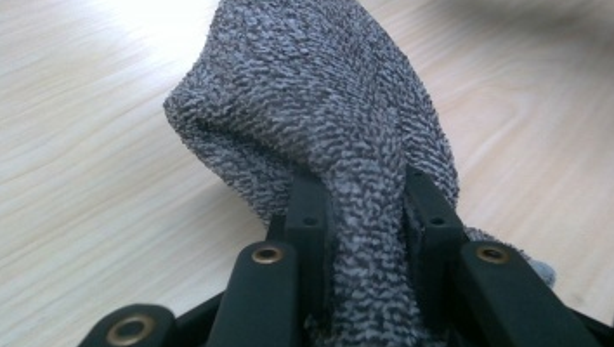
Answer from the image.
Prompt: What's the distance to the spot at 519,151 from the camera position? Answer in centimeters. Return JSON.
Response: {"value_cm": 20.6}

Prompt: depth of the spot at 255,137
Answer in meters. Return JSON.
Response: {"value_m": 0.099}

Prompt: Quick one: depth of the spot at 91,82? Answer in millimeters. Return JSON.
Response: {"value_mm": 211}

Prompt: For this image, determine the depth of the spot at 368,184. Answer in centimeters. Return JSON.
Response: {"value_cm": 8.4}

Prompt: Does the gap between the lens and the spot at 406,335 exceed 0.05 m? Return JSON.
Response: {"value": true}

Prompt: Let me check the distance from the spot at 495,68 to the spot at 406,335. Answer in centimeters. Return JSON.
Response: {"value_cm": 22.5}

